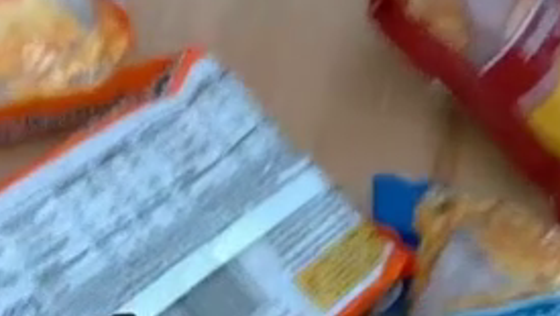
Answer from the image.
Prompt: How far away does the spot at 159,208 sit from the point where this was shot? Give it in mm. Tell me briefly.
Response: The camera is 199 mm from the spot at 159,208.

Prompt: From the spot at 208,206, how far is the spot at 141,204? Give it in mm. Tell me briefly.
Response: That's roughly 21 mm.

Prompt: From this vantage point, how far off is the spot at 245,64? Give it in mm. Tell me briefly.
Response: Approximately 273 mm.

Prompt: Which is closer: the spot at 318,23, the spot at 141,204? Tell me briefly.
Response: The spot at 141,204 is in front.

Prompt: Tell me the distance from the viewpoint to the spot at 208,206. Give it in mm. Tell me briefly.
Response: The spot at 208,206 sits about 202 mm away.

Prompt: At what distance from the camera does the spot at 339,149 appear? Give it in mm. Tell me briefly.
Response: Close to 261 mm.

